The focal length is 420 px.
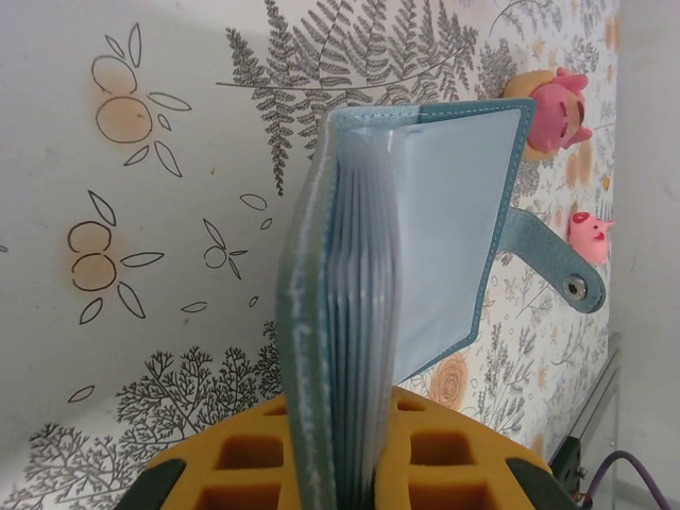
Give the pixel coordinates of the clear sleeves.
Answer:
(351, 320)

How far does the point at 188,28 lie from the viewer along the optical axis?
109 mm

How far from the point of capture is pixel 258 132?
12.7 cm

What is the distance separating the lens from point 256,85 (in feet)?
0.411

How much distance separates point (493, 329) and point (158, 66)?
233mm

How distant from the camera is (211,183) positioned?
11.7cm

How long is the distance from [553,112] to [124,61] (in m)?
0.216

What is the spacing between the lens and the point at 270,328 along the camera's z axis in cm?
13.5

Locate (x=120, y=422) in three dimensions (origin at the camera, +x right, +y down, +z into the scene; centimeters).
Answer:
(-5.4, 4.2, 10.4)

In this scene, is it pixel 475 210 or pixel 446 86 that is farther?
pixel 446 86

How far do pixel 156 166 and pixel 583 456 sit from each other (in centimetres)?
51.8

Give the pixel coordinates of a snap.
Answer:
[579,288]

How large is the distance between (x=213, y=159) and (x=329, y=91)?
0.054 m

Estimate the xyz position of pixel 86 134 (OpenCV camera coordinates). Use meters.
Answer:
(-0.056, -0.027, 0.094)

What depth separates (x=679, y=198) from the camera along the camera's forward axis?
512 mm

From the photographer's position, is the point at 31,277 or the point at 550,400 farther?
the point at 550,400

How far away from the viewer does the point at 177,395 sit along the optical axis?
0.374ft

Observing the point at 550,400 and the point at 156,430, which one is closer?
the point at 156,430

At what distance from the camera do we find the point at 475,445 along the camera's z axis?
0.216 feet
